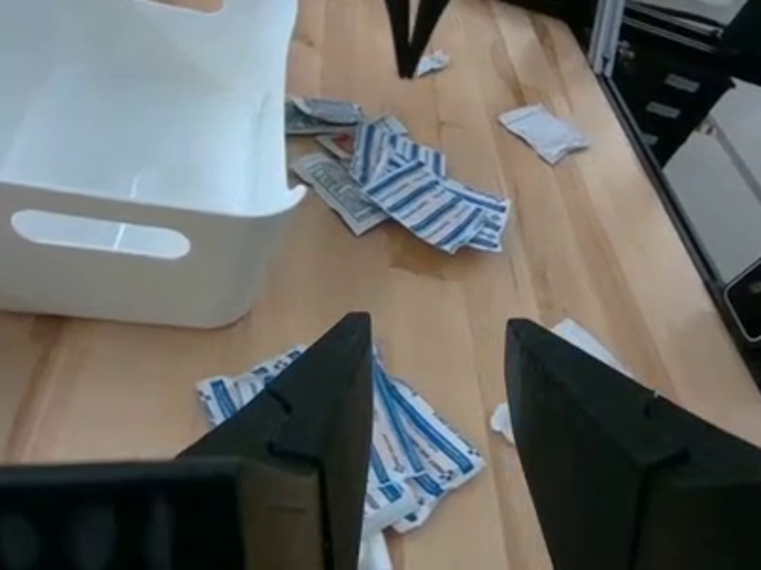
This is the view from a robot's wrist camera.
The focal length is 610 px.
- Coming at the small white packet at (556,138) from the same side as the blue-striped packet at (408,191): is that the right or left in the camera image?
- Left.
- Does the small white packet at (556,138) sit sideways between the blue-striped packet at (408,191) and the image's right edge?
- Yes.
